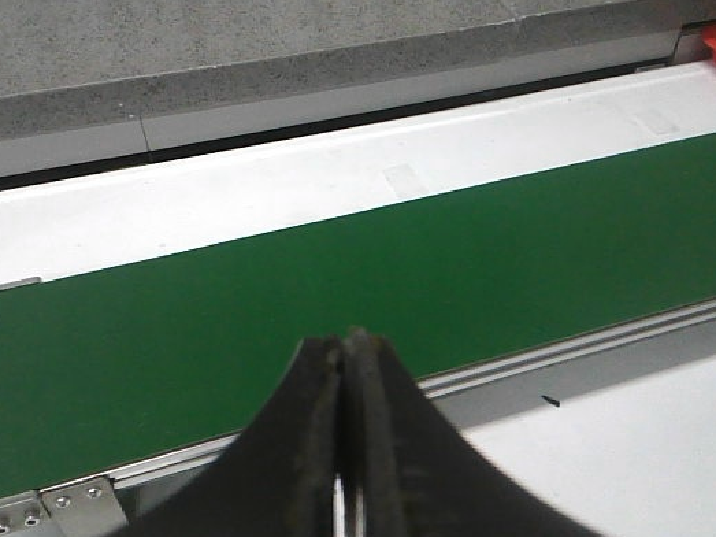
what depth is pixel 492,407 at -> 46.3 centimeters
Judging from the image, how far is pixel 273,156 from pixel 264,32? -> 11.7 centimeters
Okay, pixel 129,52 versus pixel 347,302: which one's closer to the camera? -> Pixel 347,302
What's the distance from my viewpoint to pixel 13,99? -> 55.0 centimeters
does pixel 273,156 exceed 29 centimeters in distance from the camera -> Yes
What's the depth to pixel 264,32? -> 62.2 centimeters
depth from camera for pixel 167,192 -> 61.1 centimeters
